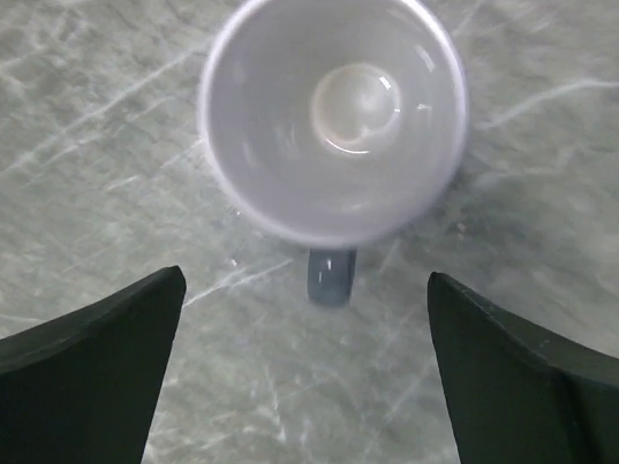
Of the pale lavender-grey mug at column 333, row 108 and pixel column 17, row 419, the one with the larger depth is the pale lavender-grey mug at column 333, row 108.
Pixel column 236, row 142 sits 4.8 inches from the camera.
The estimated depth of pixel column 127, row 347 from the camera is 4.2 inches.
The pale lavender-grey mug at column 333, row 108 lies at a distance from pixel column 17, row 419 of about 6.4 inches.
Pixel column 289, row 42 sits 4.6 inches from the camera.
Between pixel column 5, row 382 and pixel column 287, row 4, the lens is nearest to pixel column 5, row 382.
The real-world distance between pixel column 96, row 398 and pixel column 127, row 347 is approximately 0.6 inches.
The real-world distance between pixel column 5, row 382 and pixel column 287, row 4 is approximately 3.8 inches.
